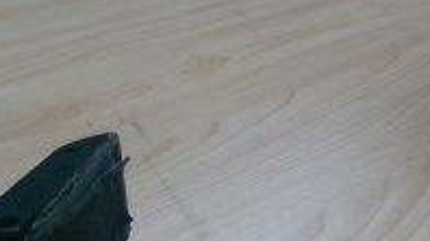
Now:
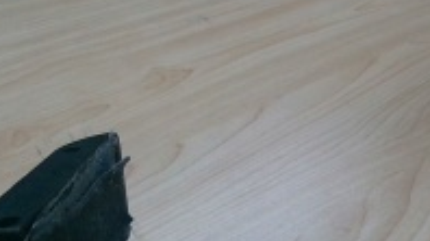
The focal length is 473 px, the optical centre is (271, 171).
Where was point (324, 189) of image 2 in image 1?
[349, 168]
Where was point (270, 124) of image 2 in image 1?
[300, 109]
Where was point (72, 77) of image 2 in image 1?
[119, 60]
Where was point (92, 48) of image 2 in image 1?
[136, 36]
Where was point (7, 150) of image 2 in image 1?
[61, 122]
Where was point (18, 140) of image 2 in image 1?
[71, 113]
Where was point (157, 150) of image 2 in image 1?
[196, 127]
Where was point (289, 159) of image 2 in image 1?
[317, 140]
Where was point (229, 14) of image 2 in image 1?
[263, 9]
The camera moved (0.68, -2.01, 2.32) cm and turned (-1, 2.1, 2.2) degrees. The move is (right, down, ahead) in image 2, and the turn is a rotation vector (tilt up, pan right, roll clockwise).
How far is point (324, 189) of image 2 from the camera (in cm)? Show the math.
In image 1: (349, 168)
Lens distortion: small
Corrected for the turn = (349, 168) rotated by (1, -2.1, -2.2) degrees = (331, 157)
Parallax in y = 157 - 189 = -32 px
Pixels from centre = 157 - 171 = -14 px
Depth = (focal length * move down - pixels from centre * move ahead) / parallax = (473 * (-2.01) - (-14) * 2.32) / (-32) = (-950.73 - (-32.48)) / (-32) = -918.25 / (-32) = 28.7 cm
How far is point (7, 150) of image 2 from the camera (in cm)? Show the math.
In image 1: (61, 122)
Lens distortion: small
Corrected for the turn = (61, 122) rotated by (1, -2.1, -2.2) degrees = (38, 121)
Parallax in x = 38 - 7 = 31 px
Pixels from centre = 38 - 271 = -233 px
Depth = (focal length * move right - pixels from centre * move ahead) / parallax = (473 * 0.68 - (-233) * 2.32) / 31 = (321.64 - (-540.56)) / 31 = 862.2 / 31 = 27.8 cm
